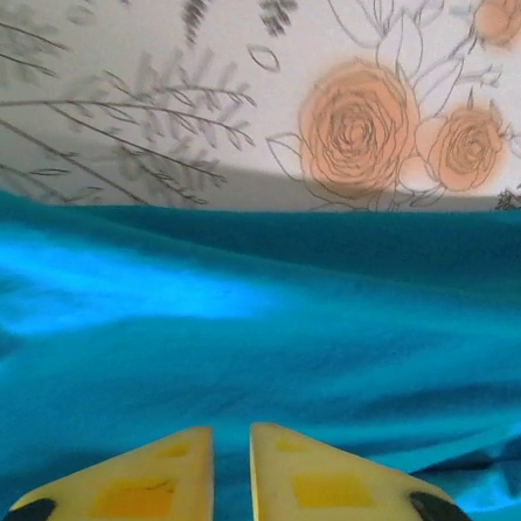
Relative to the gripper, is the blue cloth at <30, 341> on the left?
Yes
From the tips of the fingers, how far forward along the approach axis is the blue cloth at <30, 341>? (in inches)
About 1.1 in, forward only.
